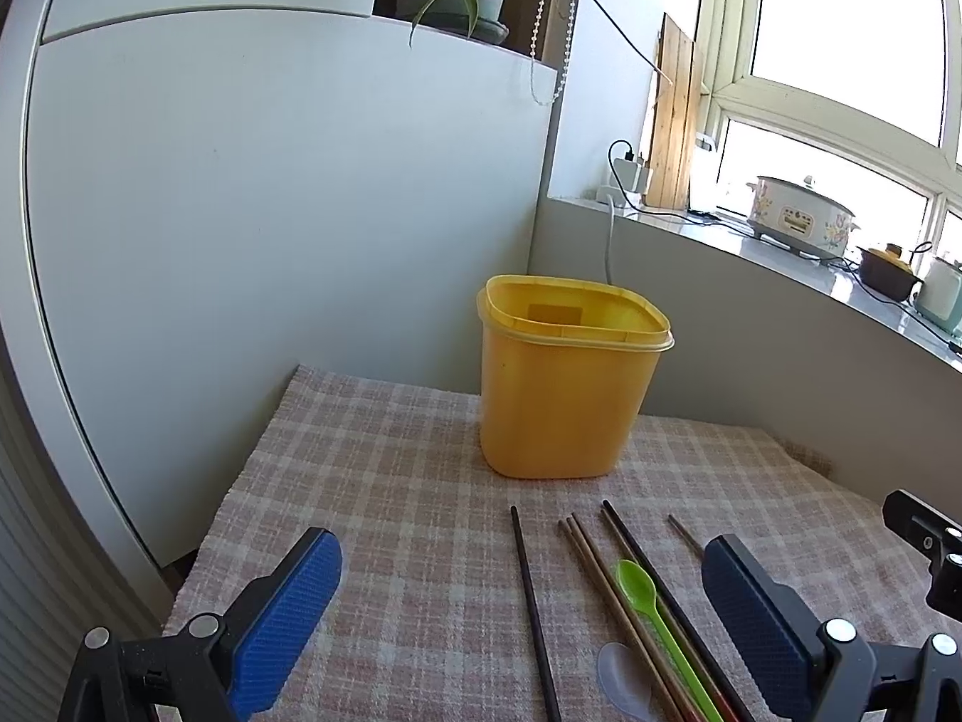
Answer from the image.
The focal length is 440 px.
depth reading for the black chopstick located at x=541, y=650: 21.0 cm
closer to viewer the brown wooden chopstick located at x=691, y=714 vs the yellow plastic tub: the brown wooden chopstick
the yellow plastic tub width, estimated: 11.8 cm
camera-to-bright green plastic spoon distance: 24.9 cm
